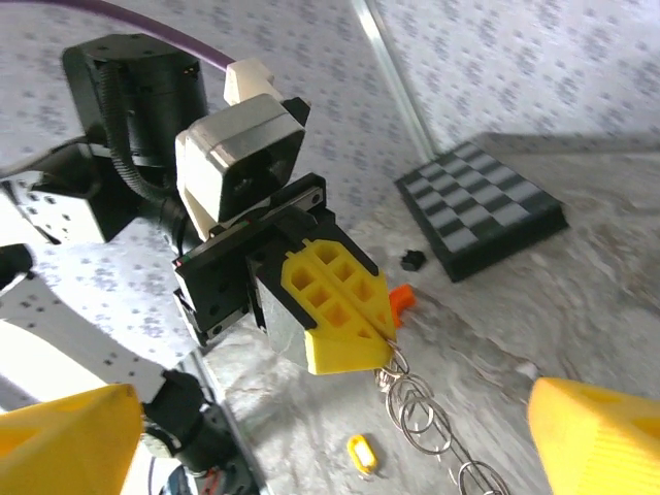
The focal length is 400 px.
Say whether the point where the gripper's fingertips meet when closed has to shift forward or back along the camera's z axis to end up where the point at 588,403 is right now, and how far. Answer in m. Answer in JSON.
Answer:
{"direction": "back", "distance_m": 0.017}

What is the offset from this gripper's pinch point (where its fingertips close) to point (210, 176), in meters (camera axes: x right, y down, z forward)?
(-0.045, -0.061, 0.053)

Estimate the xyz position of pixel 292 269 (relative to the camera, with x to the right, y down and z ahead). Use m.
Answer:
(-0.018, 0.010, 0.186)

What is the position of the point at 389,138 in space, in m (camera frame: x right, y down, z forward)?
(0.141, -0.266, 0.980)

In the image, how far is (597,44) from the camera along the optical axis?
0.591m

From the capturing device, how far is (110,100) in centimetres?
20.1

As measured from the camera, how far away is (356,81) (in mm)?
908

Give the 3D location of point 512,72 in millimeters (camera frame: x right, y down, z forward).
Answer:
(328, -319, 726)

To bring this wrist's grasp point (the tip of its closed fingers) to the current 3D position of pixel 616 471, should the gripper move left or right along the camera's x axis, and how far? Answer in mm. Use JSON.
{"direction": "right", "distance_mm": 47}

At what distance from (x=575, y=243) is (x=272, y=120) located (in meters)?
0.513

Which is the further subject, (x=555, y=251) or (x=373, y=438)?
(x=555, y=251)

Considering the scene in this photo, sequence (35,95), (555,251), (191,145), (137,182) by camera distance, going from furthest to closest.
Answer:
(35,95), (555,251), (137,182), (191,145)

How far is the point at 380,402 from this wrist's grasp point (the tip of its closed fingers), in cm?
43.3

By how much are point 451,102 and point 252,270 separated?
82.9cm

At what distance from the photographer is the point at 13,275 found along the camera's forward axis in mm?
421

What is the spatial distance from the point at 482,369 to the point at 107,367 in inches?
16.82

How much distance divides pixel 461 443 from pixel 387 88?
79.4 centimetres

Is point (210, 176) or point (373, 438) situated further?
point (373, 438)

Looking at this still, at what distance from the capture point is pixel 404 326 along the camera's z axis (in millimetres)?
575

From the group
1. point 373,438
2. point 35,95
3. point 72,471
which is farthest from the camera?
point 35,95

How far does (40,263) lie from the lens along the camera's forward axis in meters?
0.680

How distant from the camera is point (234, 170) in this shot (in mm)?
143

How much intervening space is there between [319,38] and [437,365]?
0.704m

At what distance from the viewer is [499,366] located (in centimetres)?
44.8

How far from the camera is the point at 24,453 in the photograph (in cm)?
6.3

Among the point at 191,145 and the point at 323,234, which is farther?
the point at 323,234

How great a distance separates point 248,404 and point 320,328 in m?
0.503
